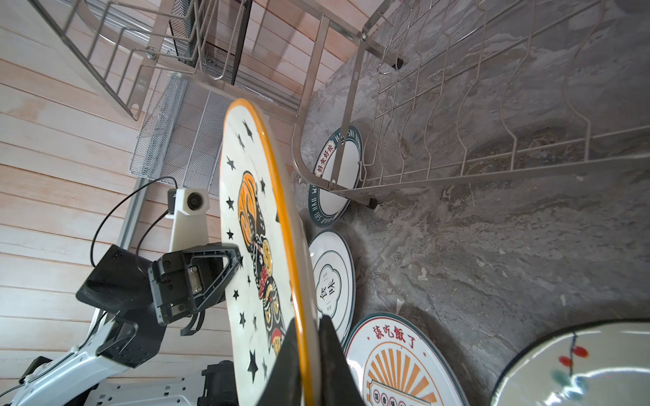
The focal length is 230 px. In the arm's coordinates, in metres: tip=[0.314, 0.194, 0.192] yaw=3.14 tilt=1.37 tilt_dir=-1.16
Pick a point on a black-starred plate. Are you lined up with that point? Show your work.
Black-starred plate: at (256, 192)
Going straight down, the gripper lands at: (526, 353)
Gap right in the image ~ -0.023 m
Gap up in the image ~ 0.075 m
Image right, in the arm's axes = (cos(yaw), sin(yaw)) = (cos(3.14), sin(3.14)) = (-1.000, 0.002)
Image up, in the arm's axes = (-sin(yaw), cos(yaw)) = (-0.002, -1.000)
Move = gap right * image right + gap up * image up = -0.023 * (-1.000, 0.002) + 0.075 * (-0.002, -1.000) = (0.023, -0.075) m
Target = tip + move = (0.314, 0.194) + (0.023, -0.075) = (0.337, 0.119) m
Distance to move = sqrt(0.023**2 + (-0.075)**2) = 0.078 m
Lined up (within 0.02 m)? 0.078 >= 0.02, so no
